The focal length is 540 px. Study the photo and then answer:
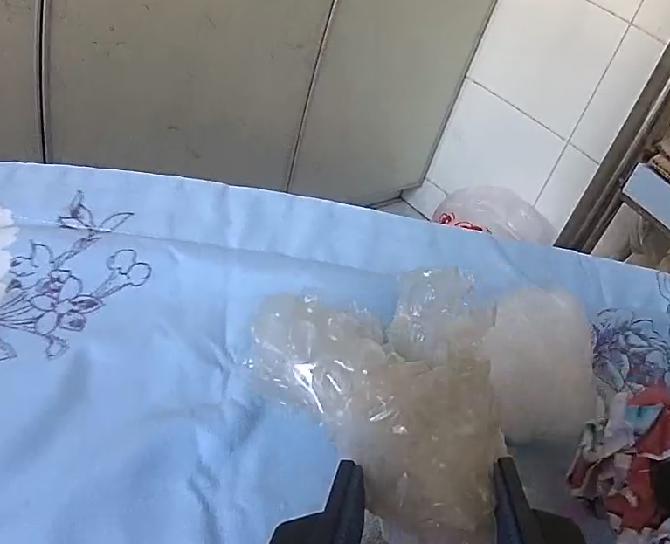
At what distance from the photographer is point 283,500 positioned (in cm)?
16.4

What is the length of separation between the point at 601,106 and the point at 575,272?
0.683 metres

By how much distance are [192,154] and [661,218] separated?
0.581 m

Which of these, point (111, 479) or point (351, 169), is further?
point (351, 169)

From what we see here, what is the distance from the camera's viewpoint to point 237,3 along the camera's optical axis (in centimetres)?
60.0

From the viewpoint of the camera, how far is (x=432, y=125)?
3.420 ft

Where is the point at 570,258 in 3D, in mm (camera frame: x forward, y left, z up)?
(282, -131, 9)

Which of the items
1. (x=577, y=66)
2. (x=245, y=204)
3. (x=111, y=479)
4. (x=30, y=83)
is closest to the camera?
(x=111, y=479)

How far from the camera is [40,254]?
0.211 m

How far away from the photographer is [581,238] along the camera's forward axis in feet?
1.610

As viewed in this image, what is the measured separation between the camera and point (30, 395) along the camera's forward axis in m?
0.169

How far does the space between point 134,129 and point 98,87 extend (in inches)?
3.27

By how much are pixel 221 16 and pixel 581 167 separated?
0.648m

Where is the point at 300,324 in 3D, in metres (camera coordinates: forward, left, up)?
(0.147, 0.009, -0.014)

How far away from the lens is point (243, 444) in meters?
0.175

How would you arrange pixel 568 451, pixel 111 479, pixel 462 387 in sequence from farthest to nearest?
pixel 568 451 → pixel 111 479 → pixel 462 387

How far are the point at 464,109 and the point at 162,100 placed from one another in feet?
2.052

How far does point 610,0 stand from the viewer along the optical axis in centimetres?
72.7

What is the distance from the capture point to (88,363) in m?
0.184

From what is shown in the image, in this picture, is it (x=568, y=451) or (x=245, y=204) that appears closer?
(x=568, y=451)

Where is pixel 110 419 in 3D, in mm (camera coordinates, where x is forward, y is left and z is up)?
(170, 79, -48)

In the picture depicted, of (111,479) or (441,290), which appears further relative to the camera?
(441,290)

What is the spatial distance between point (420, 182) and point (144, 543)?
109.3 cm
